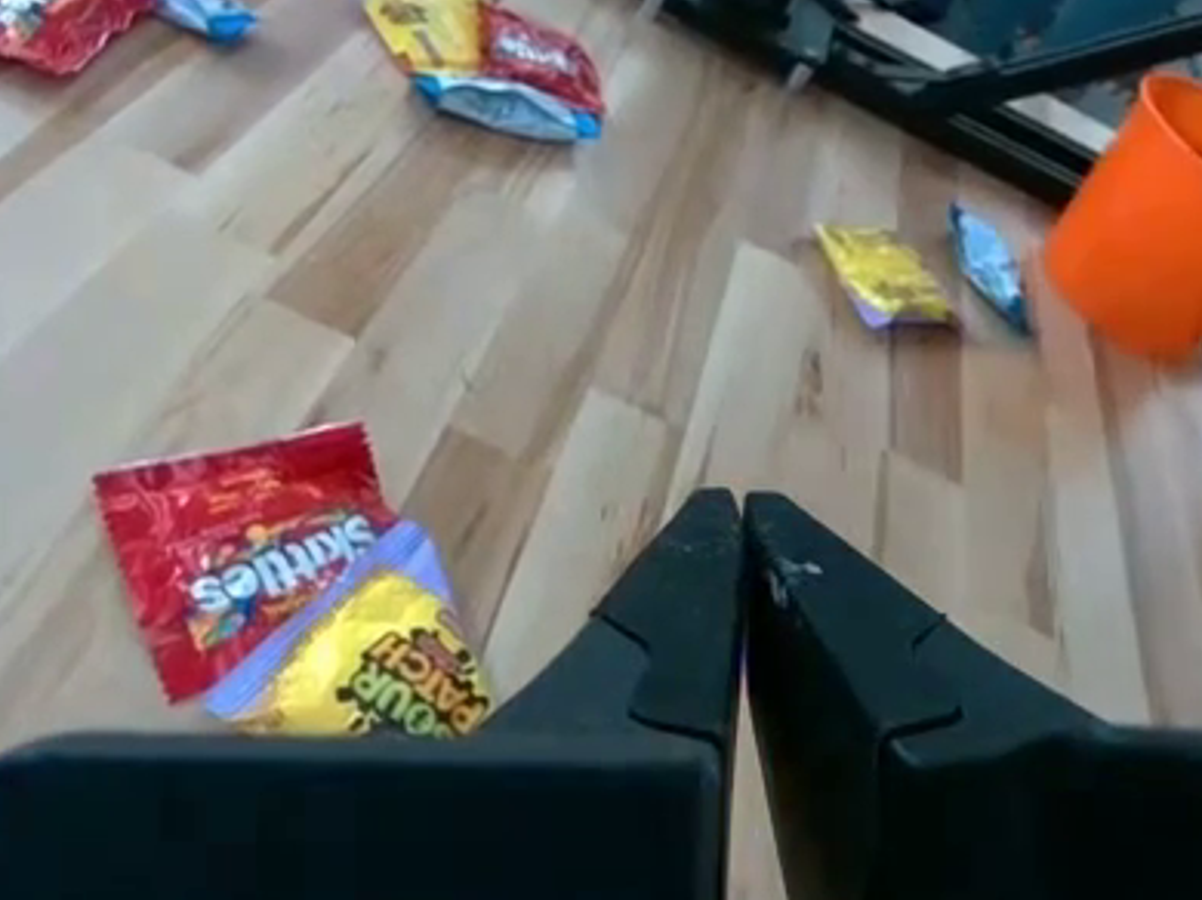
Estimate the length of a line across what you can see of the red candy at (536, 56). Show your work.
Real size: about 6.7 cm
Edges: (486, 39), (599, 79)
Apparent size = sqrt((599 - 486)^2 + (79 - 39)^2) = 120 px
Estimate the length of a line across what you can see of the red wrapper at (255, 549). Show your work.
Real size: about 7.8 cm
Edges: (130, 590), (388, 506)
Apparent size = sqrt((388 - 130)^2 + (590 - 506)^2) = 271 px
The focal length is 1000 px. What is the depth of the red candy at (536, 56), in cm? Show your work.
Distance from the camera = focal length * real size / apparent size = 1000 * 6.7 / 120 = 55.8 cm
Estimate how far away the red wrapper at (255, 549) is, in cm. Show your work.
Distance from the camera = focal length * real size / apparent size = 1000 * 7.8 / 271 = 28.8 cm
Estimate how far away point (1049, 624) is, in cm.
42.1
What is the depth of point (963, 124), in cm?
67.7
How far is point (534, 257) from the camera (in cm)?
44.9
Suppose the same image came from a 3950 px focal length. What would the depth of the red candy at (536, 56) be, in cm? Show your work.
Distance from the camera = focal length * real size / apparent size = 3950 * 6.7 / 120 = 220.5 cm
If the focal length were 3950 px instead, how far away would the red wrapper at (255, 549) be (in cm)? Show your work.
Distance from the camera = focal length * real size / apparent size = 3950 * 7.8 / 271 = 113.7 cm
